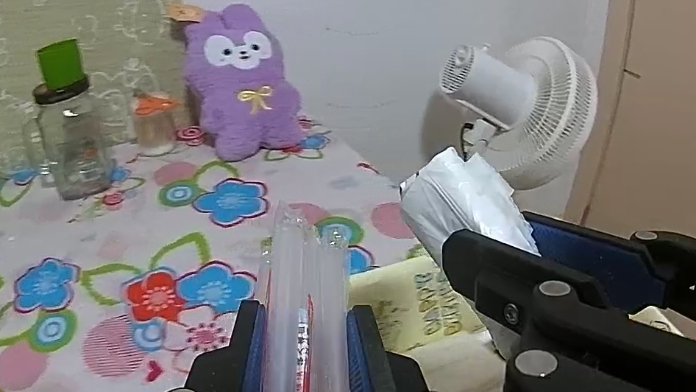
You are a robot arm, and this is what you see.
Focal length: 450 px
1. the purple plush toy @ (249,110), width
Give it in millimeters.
120 millimeters.
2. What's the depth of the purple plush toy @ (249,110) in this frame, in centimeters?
56.4 centimeters.
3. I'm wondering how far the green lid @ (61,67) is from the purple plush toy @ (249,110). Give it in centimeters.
24.0 centimeters.
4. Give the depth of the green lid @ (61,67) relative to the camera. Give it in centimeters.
44.7 centimeters.
